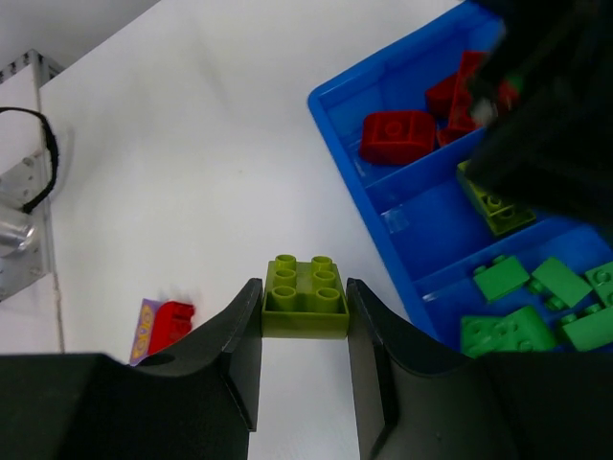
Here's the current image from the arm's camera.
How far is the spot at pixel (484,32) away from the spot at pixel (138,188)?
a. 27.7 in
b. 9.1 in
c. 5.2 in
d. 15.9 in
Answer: d
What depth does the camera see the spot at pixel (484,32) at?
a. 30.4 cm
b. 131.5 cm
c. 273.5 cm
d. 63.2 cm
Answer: a
